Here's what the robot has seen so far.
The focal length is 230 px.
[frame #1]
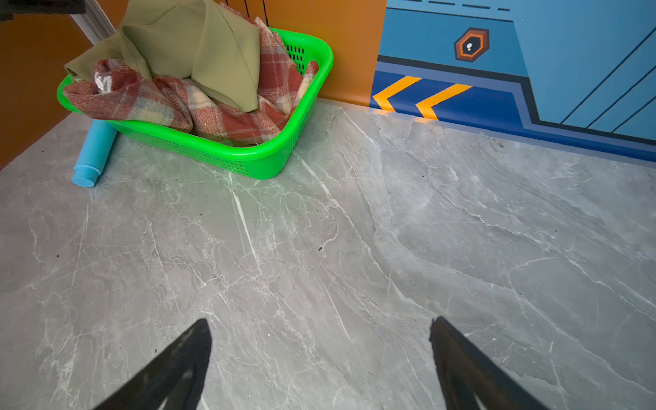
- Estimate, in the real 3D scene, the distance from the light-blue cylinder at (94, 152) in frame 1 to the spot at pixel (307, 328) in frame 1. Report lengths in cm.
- Roughly 41.7 cm.
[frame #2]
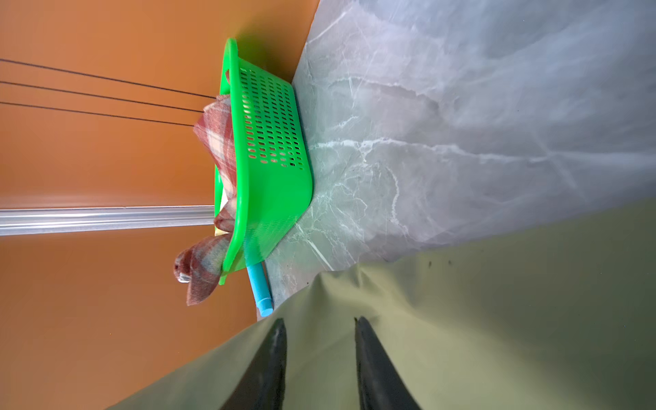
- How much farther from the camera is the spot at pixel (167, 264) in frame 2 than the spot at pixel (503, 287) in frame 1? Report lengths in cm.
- 35.0 cm.
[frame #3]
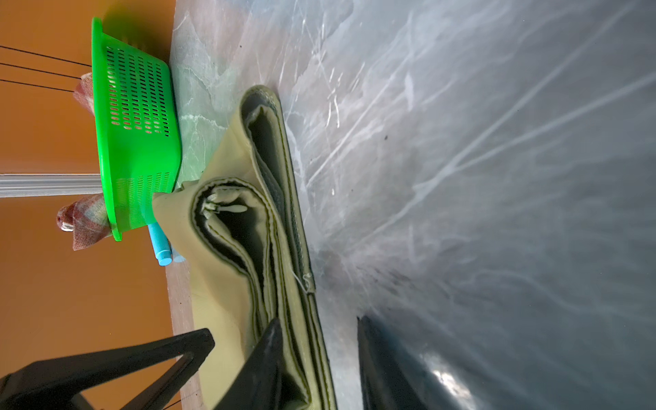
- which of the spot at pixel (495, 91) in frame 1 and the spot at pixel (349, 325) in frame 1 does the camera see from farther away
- The spot at pixel (495, 91) in frame 1.
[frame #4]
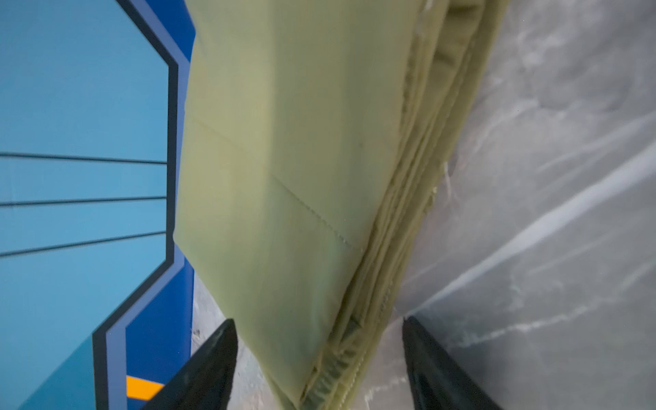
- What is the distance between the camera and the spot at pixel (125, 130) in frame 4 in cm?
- Roughly 21.5 cm.
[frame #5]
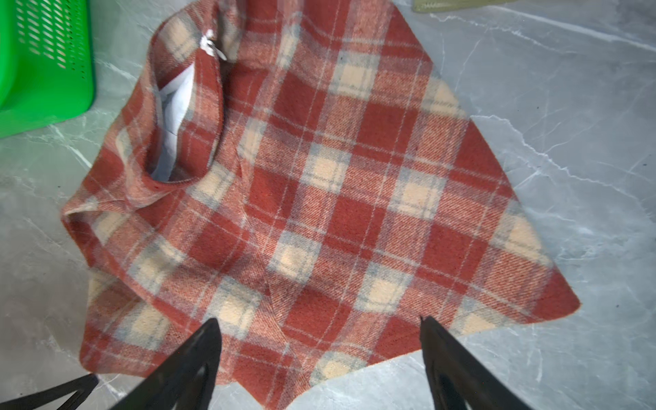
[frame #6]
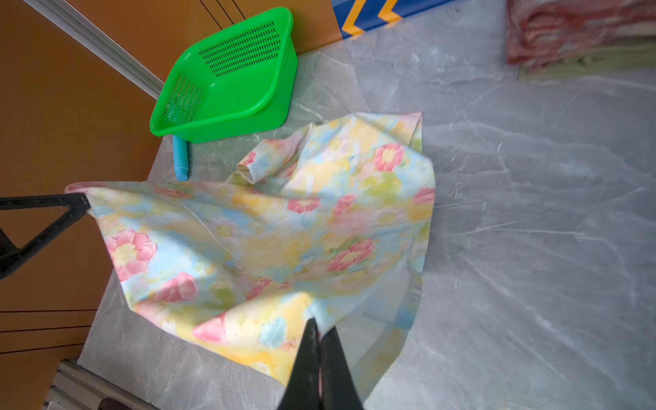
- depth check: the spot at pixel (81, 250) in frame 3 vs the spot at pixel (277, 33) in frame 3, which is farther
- The spot at pixel (81, 250) in frame 3.
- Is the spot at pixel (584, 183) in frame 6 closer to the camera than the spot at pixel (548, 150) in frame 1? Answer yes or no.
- Yes.
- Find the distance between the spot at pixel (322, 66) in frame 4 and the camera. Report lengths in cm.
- Roughly 8.8 cm.
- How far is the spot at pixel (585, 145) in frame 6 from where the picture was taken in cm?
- Roughly 27.7 cm.
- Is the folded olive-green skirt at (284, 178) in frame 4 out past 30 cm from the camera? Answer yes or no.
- No.
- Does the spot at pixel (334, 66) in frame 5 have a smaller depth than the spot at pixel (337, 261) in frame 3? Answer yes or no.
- No.
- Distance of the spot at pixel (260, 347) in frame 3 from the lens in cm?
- Roughly 7.6 cm.
